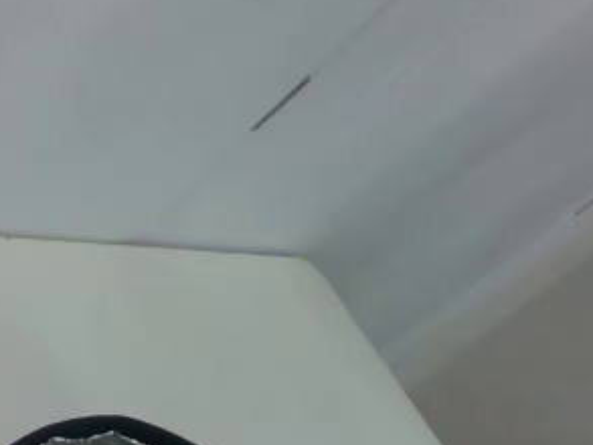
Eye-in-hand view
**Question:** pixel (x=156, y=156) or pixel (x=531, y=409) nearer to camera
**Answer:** pixel (x=156, y=156)

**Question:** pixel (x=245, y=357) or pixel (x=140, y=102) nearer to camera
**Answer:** pixel (x=140, y=102)

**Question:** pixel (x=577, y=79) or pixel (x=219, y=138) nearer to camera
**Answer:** pixel (x=219, y=138)

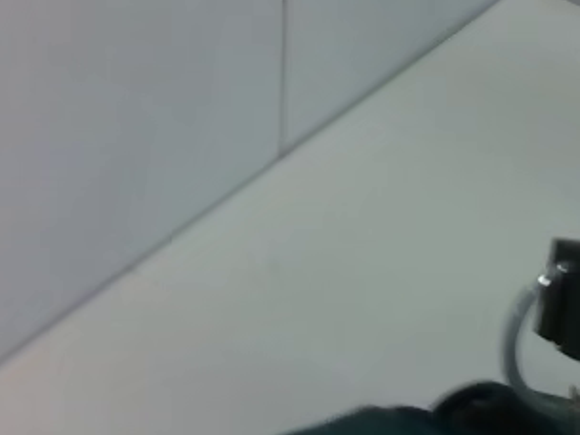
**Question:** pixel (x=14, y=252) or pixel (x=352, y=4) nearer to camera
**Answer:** pixel (x=14, y=252)

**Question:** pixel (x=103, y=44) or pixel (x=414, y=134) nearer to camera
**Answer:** pixel (x=103, y=44)

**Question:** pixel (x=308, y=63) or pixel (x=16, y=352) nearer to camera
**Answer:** pixel (x=16, y=352)

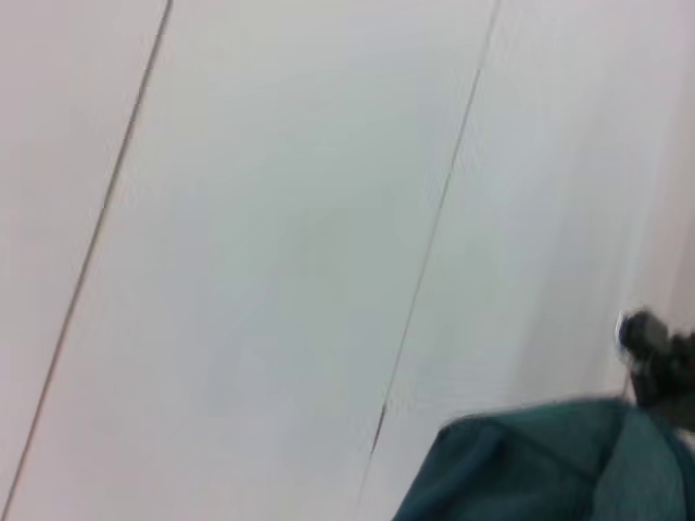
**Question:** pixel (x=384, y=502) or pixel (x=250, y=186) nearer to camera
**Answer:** pixel (x=250, y=186)

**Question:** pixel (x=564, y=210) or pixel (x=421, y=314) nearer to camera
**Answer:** pixel (x=421, y=314)

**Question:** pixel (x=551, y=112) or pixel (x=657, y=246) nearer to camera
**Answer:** pixel (x=551, y=112)

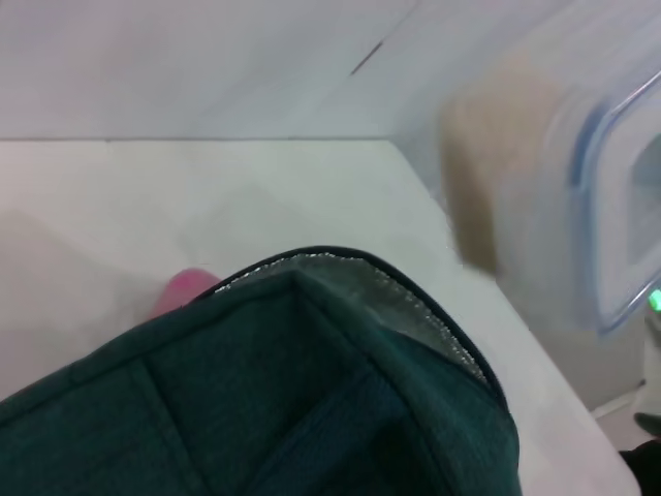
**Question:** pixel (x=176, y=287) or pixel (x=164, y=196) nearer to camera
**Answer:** pixel (x=176, y=287)

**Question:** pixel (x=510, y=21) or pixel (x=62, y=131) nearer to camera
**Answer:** pixel (x=62, y=131)

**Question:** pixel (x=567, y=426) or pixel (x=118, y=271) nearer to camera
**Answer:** pixel (x=118, y=271)

